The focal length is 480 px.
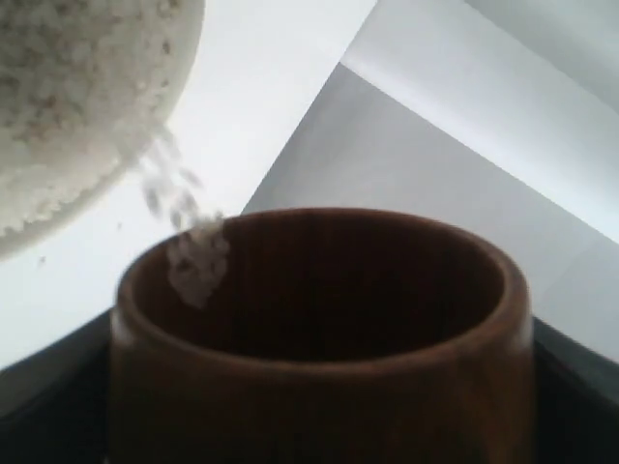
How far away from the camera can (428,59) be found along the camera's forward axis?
32.8 cm

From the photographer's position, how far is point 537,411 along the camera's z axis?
0.281 feet

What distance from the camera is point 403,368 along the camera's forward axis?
0.209ft

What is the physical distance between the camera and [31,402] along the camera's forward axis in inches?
2.74

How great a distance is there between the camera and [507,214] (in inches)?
13.87

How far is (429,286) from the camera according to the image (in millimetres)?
119

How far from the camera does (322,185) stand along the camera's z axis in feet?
1.358

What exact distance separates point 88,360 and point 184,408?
0.025 m

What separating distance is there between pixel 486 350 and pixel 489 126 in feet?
0.917

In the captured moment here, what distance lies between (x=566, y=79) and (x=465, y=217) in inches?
4.58

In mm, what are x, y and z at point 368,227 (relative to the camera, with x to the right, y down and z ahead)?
(16, 4, 125)

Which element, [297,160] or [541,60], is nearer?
[541,60]

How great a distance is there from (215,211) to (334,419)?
0.956ft

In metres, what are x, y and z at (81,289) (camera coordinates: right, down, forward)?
(-0.129, 0.044, 0.274)

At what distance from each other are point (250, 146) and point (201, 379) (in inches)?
10.56

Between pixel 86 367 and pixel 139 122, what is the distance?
0.087 metres

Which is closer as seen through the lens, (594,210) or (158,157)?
(158,157)

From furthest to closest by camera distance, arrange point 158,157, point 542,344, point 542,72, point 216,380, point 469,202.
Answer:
point 469,202 > point 542,72 > point 158,157 > point 542,344 > point 216,380

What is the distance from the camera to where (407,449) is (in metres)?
0.064

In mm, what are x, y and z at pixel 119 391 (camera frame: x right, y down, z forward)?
(-31, 30, 80)

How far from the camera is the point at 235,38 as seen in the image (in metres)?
0.238

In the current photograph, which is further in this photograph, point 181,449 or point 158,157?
point 158,157

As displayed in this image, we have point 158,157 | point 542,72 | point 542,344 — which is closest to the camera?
point 542,344
